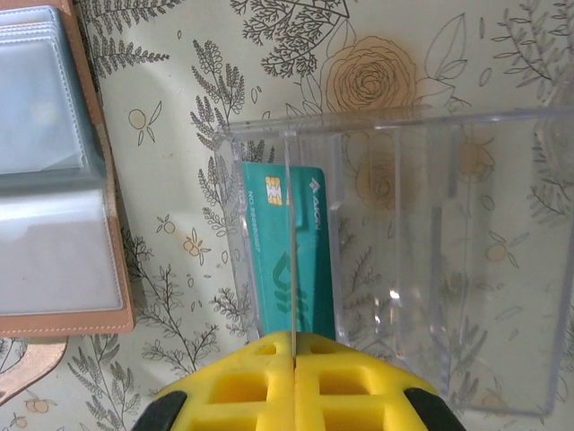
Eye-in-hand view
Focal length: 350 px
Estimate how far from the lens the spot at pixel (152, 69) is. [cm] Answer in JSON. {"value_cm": 15.0}
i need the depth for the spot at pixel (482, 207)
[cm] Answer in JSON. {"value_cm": 16.2}
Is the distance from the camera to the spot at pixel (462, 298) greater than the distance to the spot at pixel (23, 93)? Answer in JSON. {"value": true}
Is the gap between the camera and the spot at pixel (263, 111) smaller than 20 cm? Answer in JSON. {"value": true}
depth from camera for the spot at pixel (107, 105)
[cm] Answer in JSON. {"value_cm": 15.6}
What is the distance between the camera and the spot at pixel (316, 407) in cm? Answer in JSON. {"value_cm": 5.7}
